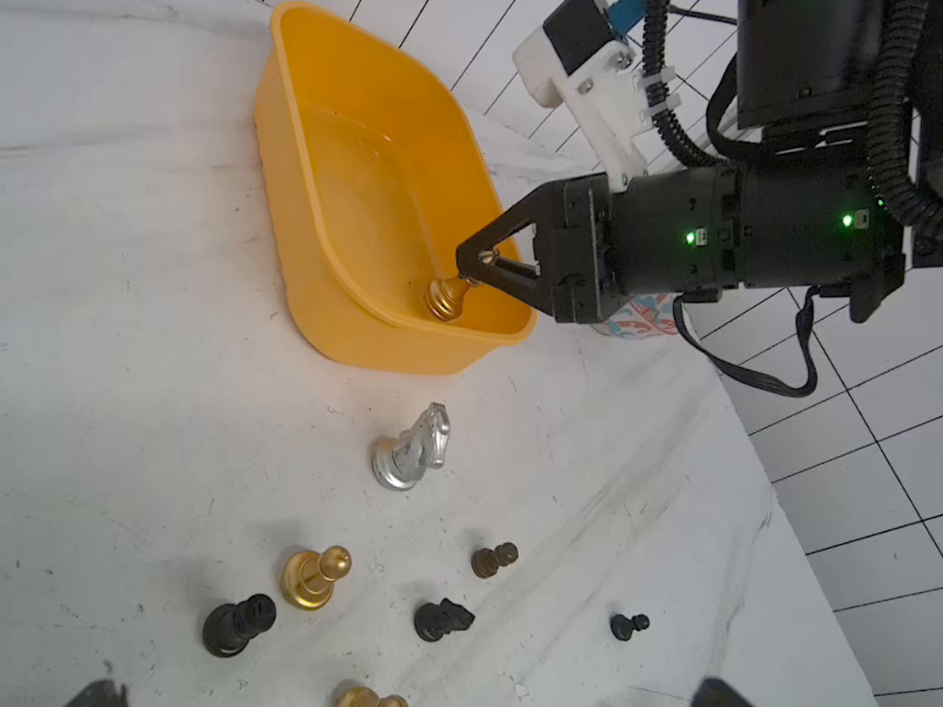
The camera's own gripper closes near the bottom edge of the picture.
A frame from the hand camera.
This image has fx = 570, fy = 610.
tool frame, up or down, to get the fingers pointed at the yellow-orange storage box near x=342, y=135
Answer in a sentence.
In the gripper frame, the vertical direction toward the yellow-orange storage box near x=342, y=135 is up.

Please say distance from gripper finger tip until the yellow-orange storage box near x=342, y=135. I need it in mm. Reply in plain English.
Straight-line range from the fingertips to the yellow-orange storage box near x=342, y=135: 417 mm.

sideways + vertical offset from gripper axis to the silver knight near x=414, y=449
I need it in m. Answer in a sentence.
To line the gripper up with the silver knight near x=414, y=449 in its own frame, it should move 0.012 m to the right and 0.080 m down.

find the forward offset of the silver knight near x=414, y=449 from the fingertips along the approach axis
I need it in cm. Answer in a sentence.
Ignoring sideways offset, the silver knight near x=414, y=449 is ahead of the fingertips along the gripper's axis by 19.5 cm.

